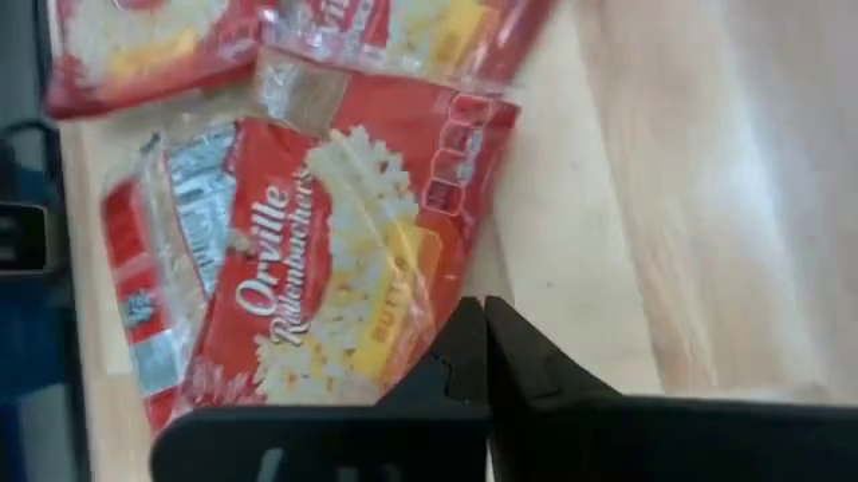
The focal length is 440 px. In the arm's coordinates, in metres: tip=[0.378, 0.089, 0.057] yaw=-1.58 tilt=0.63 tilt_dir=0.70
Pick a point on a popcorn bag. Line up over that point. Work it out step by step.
Popcorn bag: at (150, 48)
Going straight down, the gripper lands at: (525, 308)
Gap right in the image ≈ -0.183 m
Gap up in the image ≈ 0.129 m
Image right, in the arm's axes = (cos(yaw), sin(yaw)) = (cos(-1.58), sin(-1.58)) = (-0.009, -1.000)
Image up, in the arm's axes = (-sin(yaw), cos(yaw)) = (1.000, -0.009)
Move = gap right * image right + gap up * image up = -0.183 * (-0.009, -1.000) + 0.129 * (1.000, -0.009) = (0.131, 0.182) m
Target = tip + move = (0.378, 0.089) + (0.131, 0.182) = (0.509, 0.271) m
Distance to move = sqrt(0.131^2 + 0.182^2) = 0.224 m
Lined up to begin with (within 0.02 m)? 0.224 >= 0.02, so no
